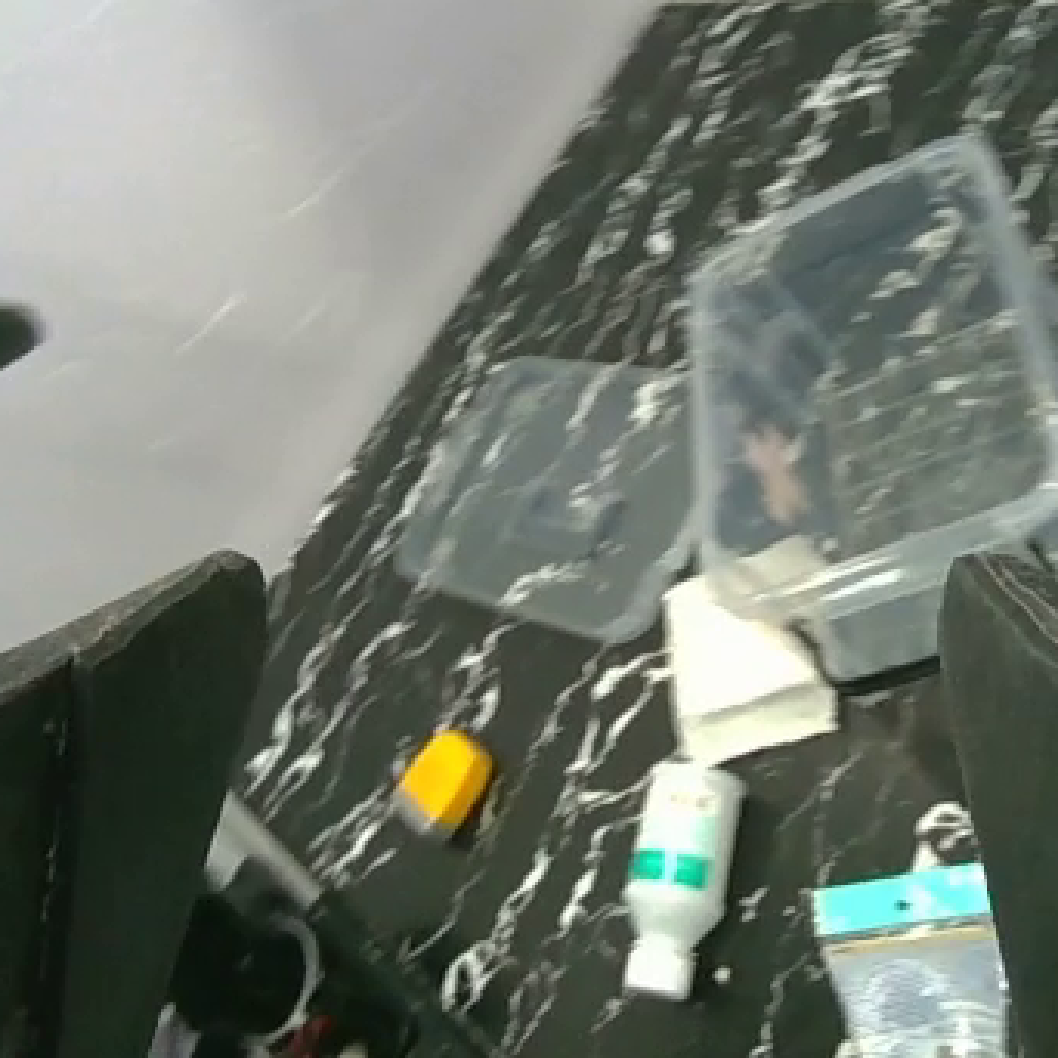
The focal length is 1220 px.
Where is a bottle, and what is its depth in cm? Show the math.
Location: (675, 892)
Endpoints: (654, 993), (702, 769)
Size in pixels = sqrt((702 - 654)**2 + (993 - 769)**2) = 229 px
Real size ~ 9.9 cm
Distance = focal length * real size / size in pixels = 1220 * 9.9 / 229 = 52.7 cm
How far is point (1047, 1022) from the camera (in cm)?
11.1
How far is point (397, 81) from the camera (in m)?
0.93
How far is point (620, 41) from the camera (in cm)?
104.3
